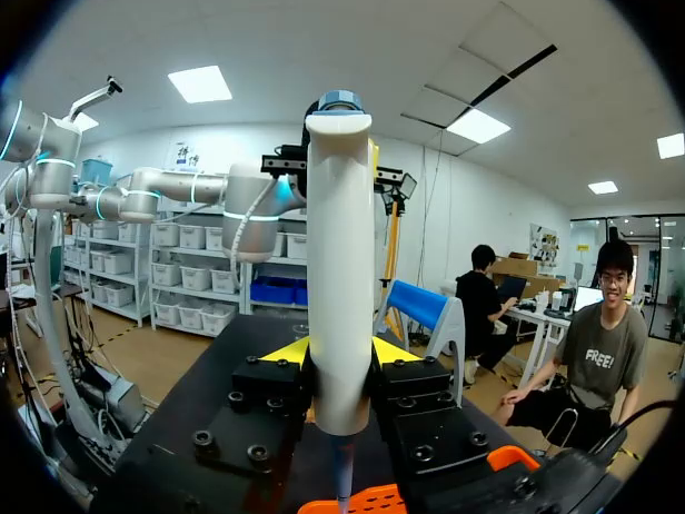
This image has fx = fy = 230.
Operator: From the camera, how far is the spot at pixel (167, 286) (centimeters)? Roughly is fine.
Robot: It's 194 centimeters away.
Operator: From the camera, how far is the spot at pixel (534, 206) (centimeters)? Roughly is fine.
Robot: It's 333 centimeters away.
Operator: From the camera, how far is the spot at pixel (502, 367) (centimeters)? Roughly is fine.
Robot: It's 188 centimeters away.
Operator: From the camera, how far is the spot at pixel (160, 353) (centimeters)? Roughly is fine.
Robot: It's 155 centimeters away.
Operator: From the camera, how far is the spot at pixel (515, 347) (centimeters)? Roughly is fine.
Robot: It's 234 centimeters away.
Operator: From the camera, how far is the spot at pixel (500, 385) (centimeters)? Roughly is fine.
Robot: It's 154 centimeters away.
